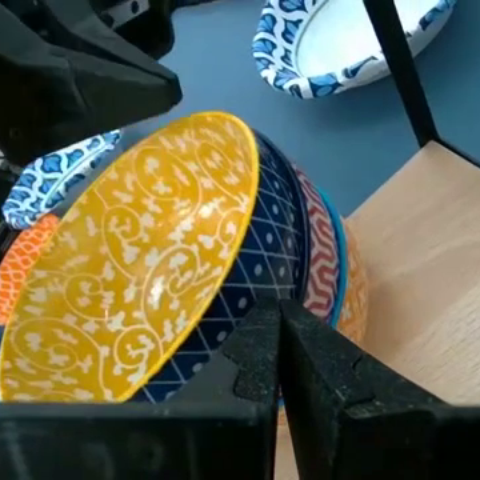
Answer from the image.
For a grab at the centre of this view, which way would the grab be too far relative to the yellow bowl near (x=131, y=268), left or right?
right
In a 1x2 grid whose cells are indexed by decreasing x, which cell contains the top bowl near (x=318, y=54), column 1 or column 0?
column 0
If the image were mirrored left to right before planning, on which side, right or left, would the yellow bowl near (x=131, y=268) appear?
right
